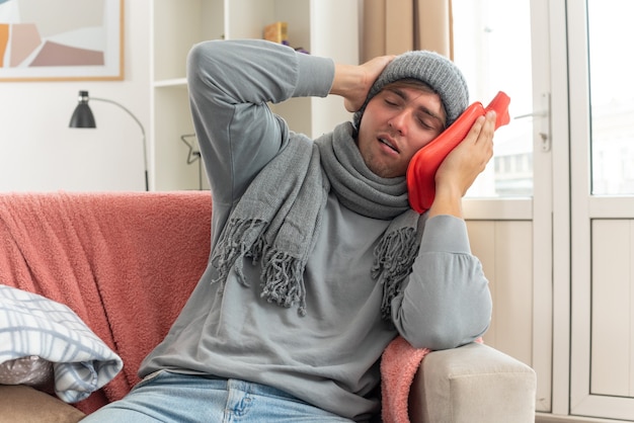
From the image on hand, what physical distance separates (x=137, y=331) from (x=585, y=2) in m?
1.67

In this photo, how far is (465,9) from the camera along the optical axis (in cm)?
252

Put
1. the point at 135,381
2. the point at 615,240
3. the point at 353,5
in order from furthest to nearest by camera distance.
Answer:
the point at 353,5
the point at 615,240
the point at 135,381

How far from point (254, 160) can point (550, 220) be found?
3.83 feet

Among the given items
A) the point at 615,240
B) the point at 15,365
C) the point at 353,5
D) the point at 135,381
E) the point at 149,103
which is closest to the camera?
the point at 15,365

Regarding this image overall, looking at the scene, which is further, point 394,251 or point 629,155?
point 629,155

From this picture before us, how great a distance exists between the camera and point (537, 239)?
7.55 ft

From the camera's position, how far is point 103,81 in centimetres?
336

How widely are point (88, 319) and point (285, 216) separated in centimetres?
49

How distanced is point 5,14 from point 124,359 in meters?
2.39

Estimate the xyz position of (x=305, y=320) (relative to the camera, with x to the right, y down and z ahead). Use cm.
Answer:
(-2, 21, 143)

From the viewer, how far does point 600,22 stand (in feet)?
7.46

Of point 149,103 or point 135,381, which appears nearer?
point 135,381

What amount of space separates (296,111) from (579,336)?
4.17 ft

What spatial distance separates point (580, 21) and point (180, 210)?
1394 millimetres

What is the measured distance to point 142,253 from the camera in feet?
5.35

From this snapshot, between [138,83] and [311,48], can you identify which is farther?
[138,83]

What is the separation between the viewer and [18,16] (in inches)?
132

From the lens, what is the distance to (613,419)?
223 cm

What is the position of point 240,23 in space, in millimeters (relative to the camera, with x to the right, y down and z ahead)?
(-290, -712, 2770)

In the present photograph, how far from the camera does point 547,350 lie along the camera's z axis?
7.59ft

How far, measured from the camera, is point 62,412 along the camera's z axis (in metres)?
1.32

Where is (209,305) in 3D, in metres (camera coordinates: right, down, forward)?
(-0.22, 0.19, 1.49)
